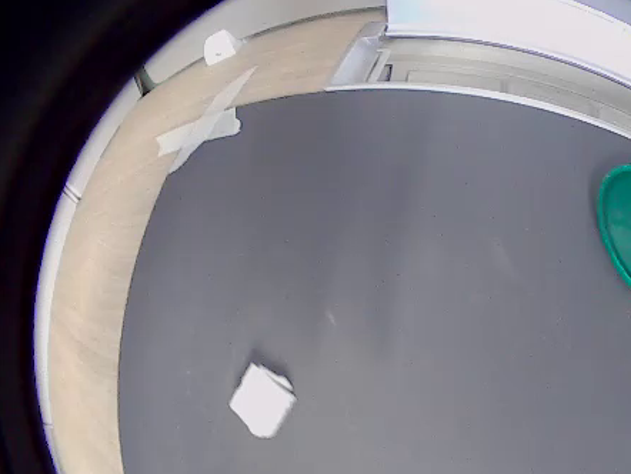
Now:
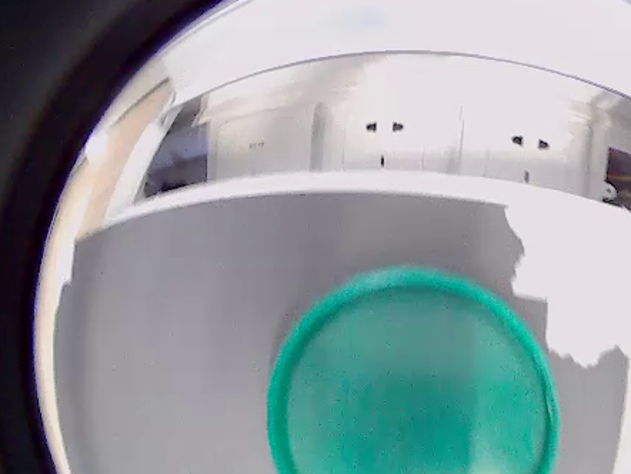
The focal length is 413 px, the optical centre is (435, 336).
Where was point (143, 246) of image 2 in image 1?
[436, 109]
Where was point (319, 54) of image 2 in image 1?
[531, 49]
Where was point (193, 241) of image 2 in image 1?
[505, 120]
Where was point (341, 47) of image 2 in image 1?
[547, 51]
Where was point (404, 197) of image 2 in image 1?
[628, 141]
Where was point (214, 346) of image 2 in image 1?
[543, 177]
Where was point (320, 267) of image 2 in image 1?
[602, 157]
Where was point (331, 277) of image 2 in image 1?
[609, 163]
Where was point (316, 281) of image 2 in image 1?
[602, 162]
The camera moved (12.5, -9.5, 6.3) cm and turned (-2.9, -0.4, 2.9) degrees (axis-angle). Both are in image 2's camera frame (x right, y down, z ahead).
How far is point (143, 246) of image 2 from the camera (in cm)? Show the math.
Match in image 1: (436, 109)
Lens distortion: too large to triangulate
Estimated depth ≈ 12.0 cm
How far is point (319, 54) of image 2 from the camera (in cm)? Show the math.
Match in image 1: (531, 49)
Lens distortion: too large to triangulate
Estimated depth ≈ 13.8 cm
